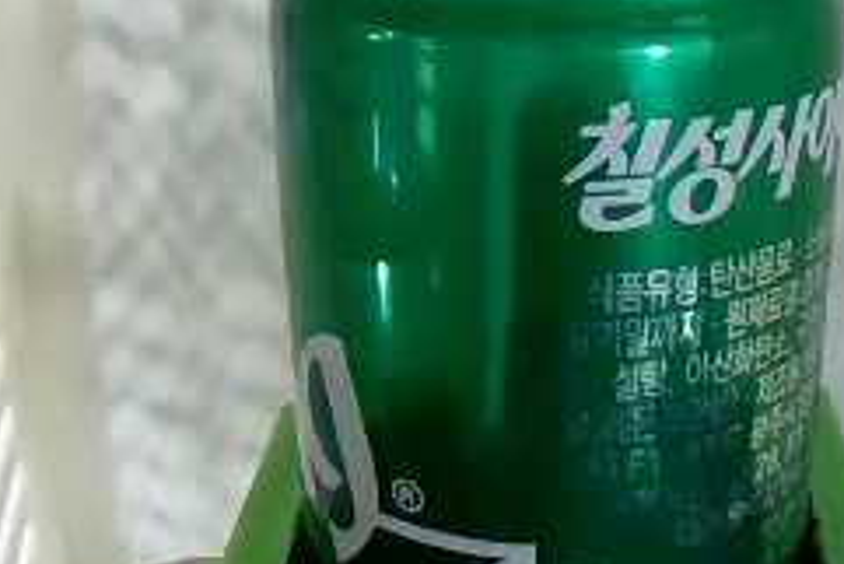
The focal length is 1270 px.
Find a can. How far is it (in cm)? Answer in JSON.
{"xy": [555, 99], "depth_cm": 9.4}
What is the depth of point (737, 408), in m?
0.105
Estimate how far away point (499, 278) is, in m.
0.097
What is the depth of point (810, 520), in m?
0.122
